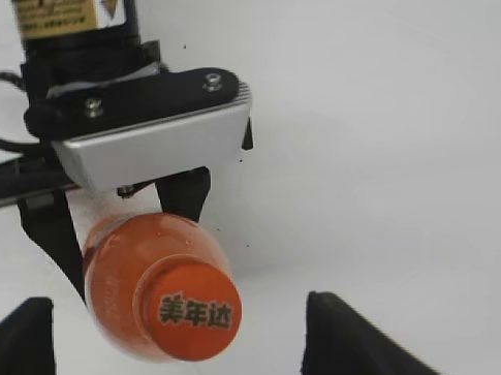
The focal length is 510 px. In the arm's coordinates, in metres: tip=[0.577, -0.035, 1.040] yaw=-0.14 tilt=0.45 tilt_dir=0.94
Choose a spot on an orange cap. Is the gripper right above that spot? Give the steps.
Orange cap: pixel (191, 302)
Going straight down, the gripper lands at: (164, 317)
Error right in the image ≈ 0.008 m
Error up in the image ≈ 0.004 m
Image right, in the arm's axes = (cos(yaw), sin(yaw)) = (cos(-0.14), sin(-0.14)) = (0.990, -0.140)
Image up, in the arm's axes = (-sin(yaw), cos(yaw)) = (0.140, 0.990)
Move = error right * image right + error up * image up = 0.008 * (0.990, -0.140) + 0.004 * (0.140, 0.990) = (0.008, 0.003) m
Target = tip + move = (0.577, -0.035) + (0.008, 0.003) = (0.585, -0.032) m
Length of the move = sqrt(0.008^2 + 0.003^2) = 0.009 m
Lined up (within 0.02 m)? 0.009 < 0.02, so yes
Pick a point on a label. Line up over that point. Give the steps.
Label: pixel (42, 18)
Going straight down, the gripper lands at: (164, 317)
Error right in the image ≈ -0.033 m
Error up in the image ≈ 0.112 m
Image right, in the arm's axes = (cos(yaw), sin(yaw)) = (cos(-0.14), sin(-0.14)) = (0.990, -0.140)
Image up, in the arm's axes = (-sin(yaw), cos(yaw)) = (0.140, 0.990)
Move = error right * image right + error up * image up = -0.033 * (0.990, -0.140) + 0.112 * (0.140, 0.990) = (-0.017, 0.116) m
Target = tip + move = (0.577, -0.035) + (-0.017, 0.116) = (0.560, 0.081) m
Length of the move = sqrt((-0.017)^2 + 0.116^2) = 0.117 m
Already lined up (within 0.02 m)? 0.117 >= 0.02, so no
